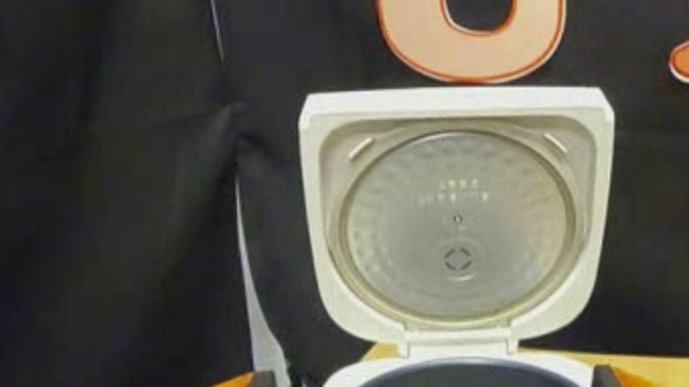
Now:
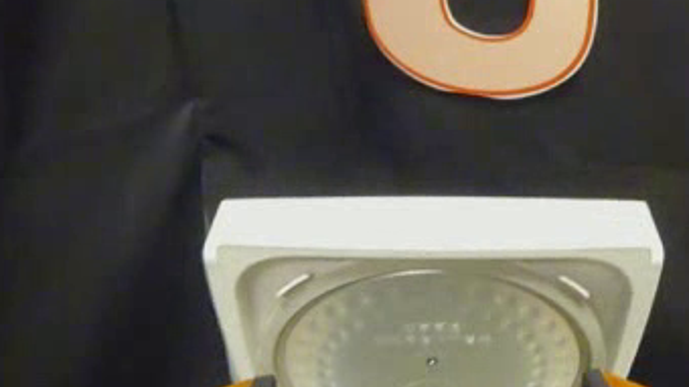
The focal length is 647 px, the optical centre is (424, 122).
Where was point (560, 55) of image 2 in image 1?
[537, 43]
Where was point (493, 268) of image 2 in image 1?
[498, 129]
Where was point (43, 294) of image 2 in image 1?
[102, 257]
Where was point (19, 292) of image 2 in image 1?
[82, 253]
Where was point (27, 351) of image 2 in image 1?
[84, 308]
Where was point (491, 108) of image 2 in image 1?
hidden
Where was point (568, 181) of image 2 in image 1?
hidden
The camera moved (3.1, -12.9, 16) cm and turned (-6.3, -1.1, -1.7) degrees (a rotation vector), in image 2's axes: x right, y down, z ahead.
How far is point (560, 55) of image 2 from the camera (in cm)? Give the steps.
In image 1: (537, 43)
Lens distortion: too large to triangulate
Estimated depth ≈ 68.8 cm
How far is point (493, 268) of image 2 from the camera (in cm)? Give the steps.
In image 1: (498, 129)
Lens distortion: too large to triangulate
Estimated depth ≈ 32.1 cm
